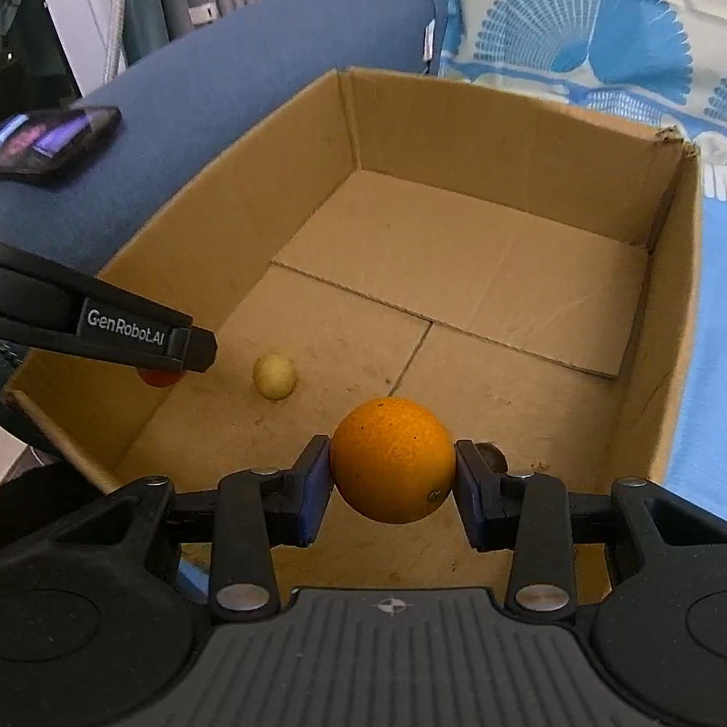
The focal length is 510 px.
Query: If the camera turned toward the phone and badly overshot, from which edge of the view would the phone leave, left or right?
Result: Right
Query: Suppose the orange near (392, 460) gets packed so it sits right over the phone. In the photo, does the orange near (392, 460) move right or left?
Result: Left
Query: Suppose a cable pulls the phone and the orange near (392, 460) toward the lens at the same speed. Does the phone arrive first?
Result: No
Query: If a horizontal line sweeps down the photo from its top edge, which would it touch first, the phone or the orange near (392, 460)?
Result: The phone
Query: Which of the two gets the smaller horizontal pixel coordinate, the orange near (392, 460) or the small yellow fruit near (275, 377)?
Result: The small yellow fruit
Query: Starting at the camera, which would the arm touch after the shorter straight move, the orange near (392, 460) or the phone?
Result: The orange
